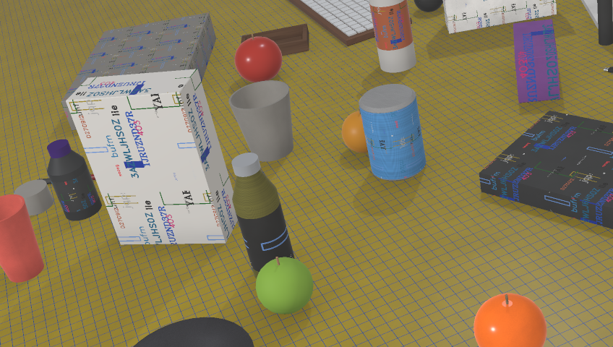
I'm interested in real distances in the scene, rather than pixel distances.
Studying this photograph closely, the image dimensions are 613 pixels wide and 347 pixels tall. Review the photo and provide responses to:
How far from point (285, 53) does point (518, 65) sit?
1.609ft

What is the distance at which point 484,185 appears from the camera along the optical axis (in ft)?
3.592

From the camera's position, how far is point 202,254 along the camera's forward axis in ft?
3.650

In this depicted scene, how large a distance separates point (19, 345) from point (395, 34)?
742mm

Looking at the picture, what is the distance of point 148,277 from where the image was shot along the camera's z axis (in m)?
1.093

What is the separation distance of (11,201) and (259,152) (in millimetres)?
346

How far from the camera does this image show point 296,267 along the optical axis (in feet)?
3.145

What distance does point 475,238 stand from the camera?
1.027 meters

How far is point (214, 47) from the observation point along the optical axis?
169.9 cm

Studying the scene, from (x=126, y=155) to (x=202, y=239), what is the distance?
0.145 m

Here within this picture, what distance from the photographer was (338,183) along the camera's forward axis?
3.899 feet

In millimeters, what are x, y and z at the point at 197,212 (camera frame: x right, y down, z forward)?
(-136, 48, 1104)

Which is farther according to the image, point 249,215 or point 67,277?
point 67,277

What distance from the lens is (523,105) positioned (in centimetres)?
126.7

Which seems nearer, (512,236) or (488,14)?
(512,236)

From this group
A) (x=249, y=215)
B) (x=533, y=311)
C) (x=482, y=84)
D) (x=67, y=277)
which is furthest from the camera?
(x=482, y=84)

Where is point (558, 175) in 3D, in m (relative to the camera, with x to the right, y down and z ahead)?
(0.300, 0.002, 1.052)
